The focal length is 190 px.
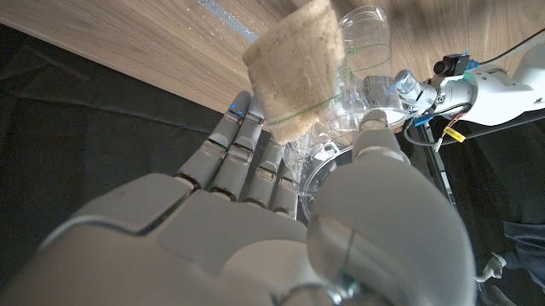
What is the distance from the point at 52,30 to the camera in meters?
0.35

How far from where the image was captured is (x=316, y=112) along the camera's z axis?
0.10m

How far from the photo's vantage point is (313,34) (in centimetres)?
9.4

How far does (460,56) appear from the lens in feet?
0.91

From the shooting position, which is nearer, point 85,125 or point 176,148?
point 85,125

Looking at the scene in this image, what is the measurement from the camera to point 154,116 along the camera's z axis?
0.48 metres

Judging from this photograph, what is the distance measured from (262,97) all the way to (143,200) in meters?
0.07

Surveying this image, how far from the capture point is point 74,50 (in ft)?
1.27

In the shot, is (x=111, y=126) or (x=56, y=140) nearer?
(x=56, y=140)

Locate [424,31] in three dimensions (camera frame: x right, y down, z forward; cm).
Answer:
(31.0, -24.9, 39.4)

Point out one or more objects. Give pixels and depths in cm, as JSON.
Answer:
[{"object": "sugar", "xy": [296, 76], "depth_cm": 9.9}]

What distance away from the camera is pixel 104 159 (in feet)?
1.31

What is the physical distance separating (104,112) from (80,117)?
0.131ft

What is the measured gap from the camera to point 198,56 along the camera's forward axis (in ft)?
1.39

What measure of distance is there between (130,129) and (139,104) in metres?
0.06

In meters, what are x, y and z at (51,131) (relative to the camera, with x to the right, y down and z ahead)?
(-0.424, -0.050, 0.358)

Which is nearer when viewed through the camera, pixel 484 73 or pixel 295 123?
pixel 295 123

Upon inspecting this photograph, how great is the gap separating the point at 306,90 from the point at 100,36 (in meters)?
0.48
